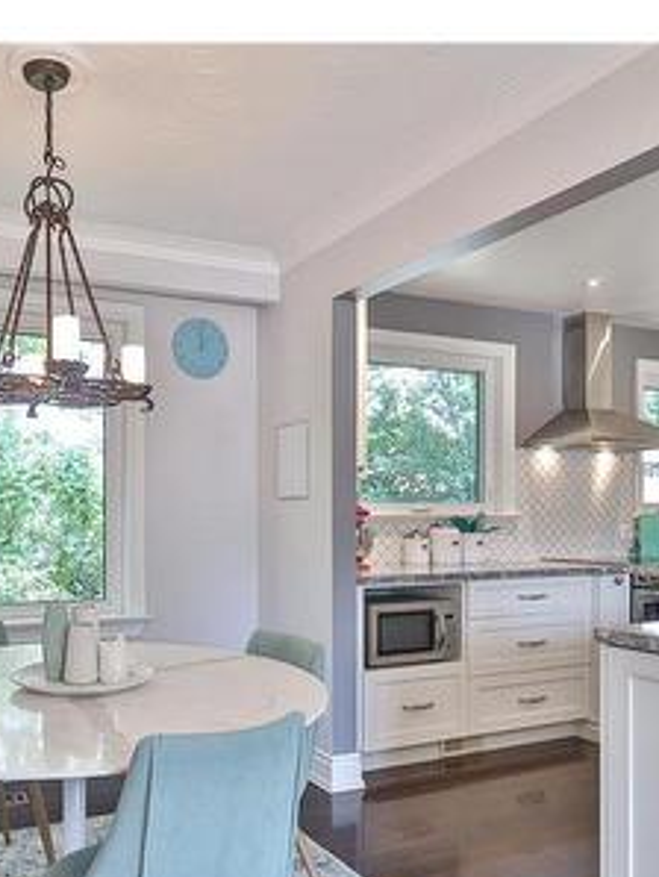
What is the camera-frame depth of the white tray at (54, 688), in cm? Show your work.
Edges: (12, 680), (146, 683)
Real size parallel to the image plane ≈ 34.4 cm
Size in the image = √((146 − 12)² + (683 − 680)²) = 134 px
Focal length ≈ 770 px
Depth = focal length × real size / size in the image = 770 × 34.4 / 134 = 197.7 cm
